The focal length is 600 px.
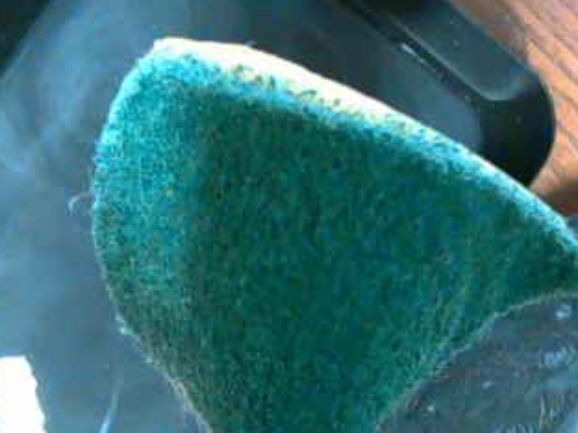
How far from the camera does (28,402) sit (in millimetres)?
231

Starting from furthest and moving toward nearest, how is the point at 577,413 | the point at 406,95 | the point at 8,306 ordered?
the point at 577,413
the point at 406,95
the point at 8,306

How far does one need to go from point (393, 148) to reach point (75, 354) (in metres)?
0.199

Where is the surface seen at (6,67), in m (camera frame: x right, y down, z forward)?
(-0.105, -0.055, 0.223)

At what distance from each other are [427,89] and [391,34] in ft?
0.087

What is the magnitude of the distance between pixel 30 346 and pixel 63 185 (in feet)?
0.212

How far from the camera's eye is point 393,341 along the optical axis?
7.1cm

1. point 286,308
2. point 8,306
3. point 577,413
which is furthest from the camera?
point 577,413

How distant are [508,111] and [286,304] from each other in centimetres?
19.5

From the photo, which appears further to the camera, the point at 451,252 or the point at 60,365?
the point at 60,365

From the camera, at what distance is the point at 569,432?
272 mm

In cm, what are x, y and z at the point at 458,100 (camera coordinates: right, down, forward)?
(7.0, -4.7, 25.3)

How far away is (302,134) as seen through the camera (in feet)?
0.227

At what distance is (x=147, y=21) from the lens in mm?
233

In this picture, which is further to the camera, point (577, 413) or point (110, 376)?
point (577, 413)

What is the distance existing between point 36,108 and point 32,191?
31 mm

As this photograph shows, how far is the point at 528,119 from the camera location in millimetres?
229

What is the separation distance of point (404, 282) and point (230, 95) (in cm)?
2.9

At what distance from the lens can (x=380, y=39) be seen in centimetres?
24.8

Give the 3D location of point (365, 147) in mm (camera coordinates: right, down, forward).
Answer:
(9, -8, 70)

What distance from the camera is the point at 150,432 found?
24.0 cm

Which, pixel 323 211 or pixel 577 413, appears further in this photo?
pixel 577 413

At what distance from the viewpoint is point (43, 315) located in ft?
0.757
